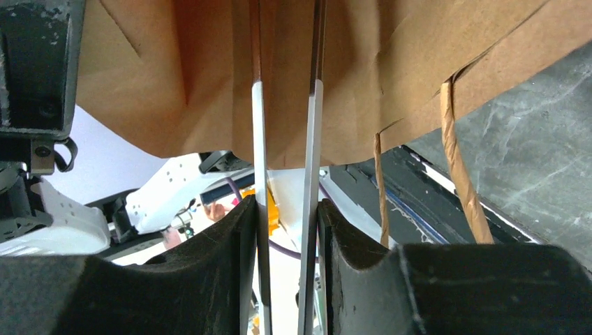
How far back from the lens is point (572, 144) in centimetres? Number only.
14.5

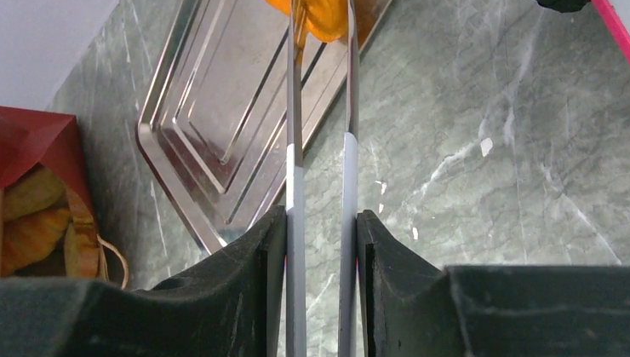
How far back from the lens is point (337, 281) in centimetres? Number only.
29.8

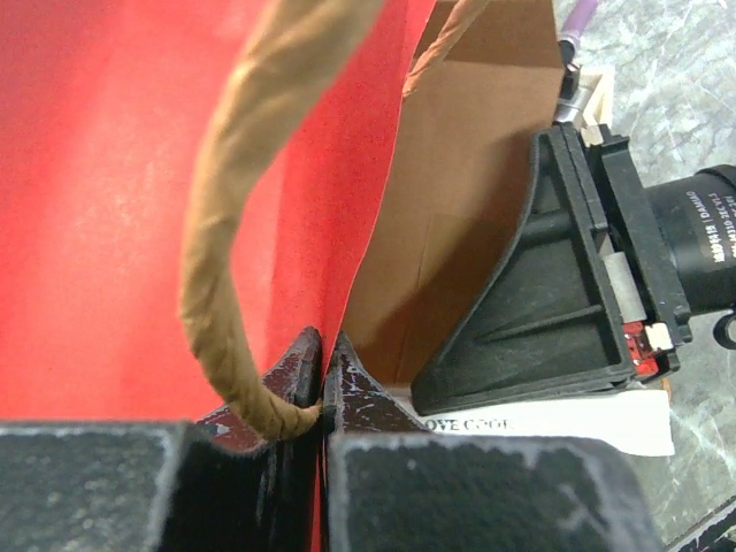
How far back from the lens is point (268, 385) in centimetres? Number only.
9.7

